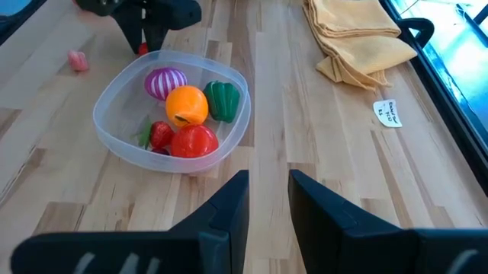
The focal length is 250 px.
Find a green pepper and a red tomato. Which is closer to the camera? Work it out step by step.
Green pepper: pixel (221, 100), depth ≈ 32.2 cm
Red tomato: pixel (194, 141), depth ≈ 27.6 cm
Compare the depths: 27.6 < 32.2
Closer to the camera: red tomato
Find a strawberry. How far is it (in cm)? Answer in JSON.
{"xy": [159, 134], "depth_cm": 29.2}
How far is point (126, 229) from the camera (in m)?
0.253
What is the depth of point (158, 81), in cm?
31.3
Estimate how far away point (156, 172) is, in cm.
29.4
